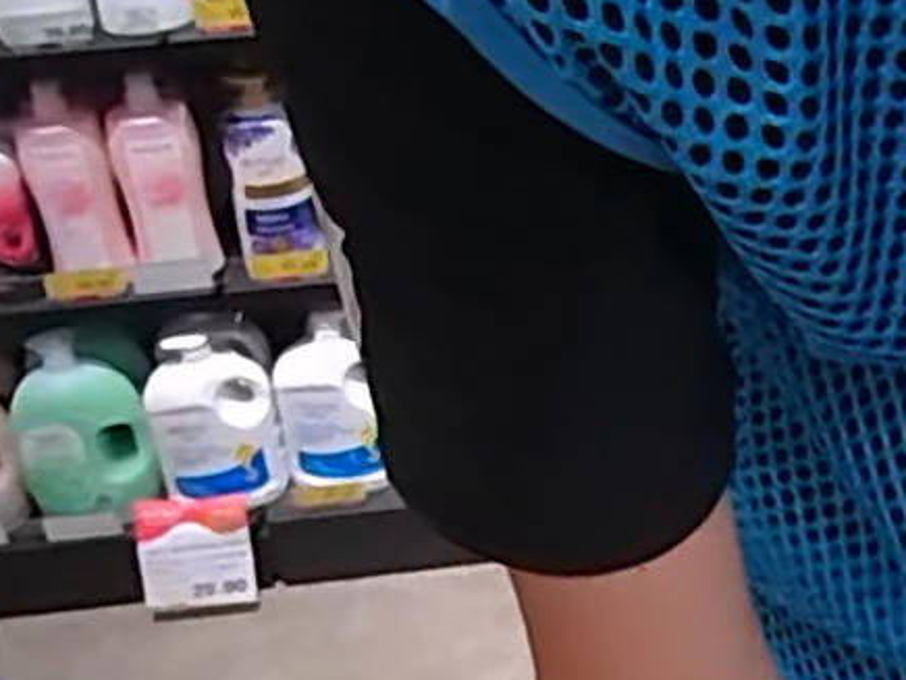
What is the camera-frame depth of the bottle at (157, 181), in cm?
144.1
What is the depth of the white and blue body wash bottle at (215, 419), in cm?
160.1
